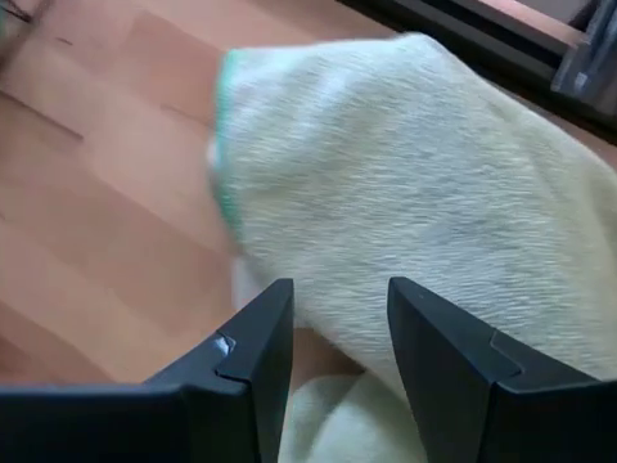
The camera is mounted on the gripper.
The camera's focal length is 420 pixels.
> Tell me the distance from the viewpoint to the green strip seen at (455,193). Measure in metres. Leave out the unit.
0.135
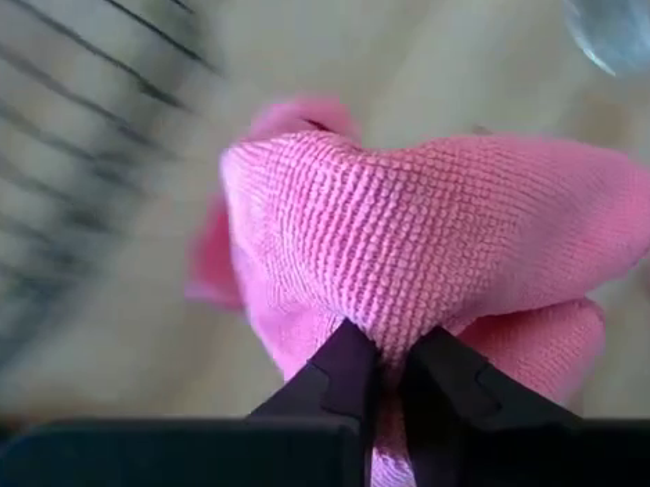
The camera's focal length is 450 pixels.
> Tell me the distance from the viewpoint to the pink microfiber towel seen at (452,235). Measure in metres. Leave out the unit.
0.088
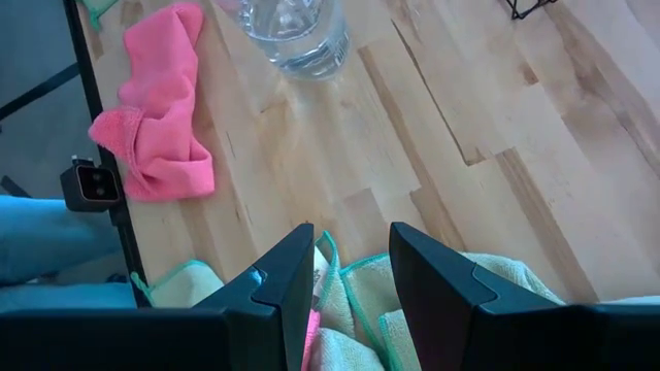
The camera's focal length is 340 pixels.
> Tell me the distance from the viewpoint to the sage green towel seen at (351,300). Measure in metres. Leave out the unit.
0.313
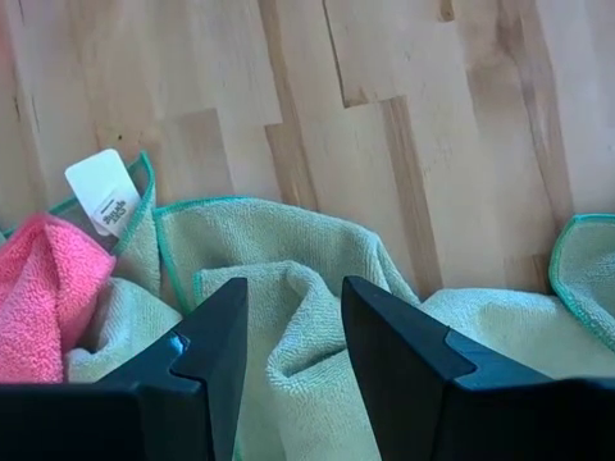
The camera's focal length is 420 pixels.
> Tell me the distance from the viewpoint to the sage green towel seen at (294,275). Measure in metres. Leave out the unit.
0.270
